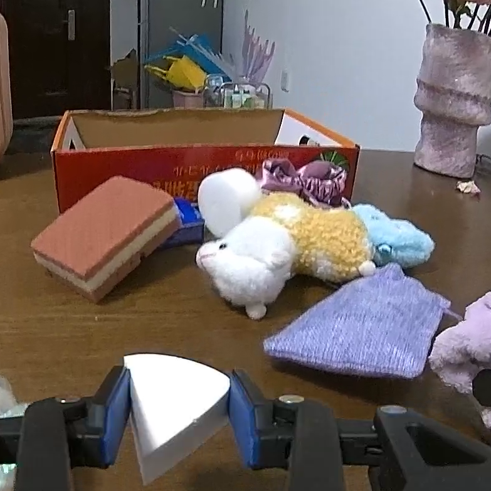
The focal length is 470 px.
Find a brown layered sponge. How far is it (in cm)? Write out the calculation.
Location: (115, 226)
Edges: (58, 277), (156, 188)
Span in the image = √((156 - 58)² + (277 - 188)²) = 132 px
Physical span ≈ 10.3 cm
Depth = focal length · physical span / span in the image = 470 · 10.3 / 132 = 36.7 cm
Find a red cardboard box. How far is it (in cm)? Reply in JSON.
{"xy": [168, 149], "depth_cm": 45.0}
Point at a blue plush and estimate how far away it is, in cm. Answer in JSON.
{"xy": [397, 242], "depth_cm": 36.2}
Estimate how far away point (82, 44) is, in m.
4.38
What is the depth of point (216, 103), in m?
2.15
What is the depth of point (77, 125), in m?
0.64
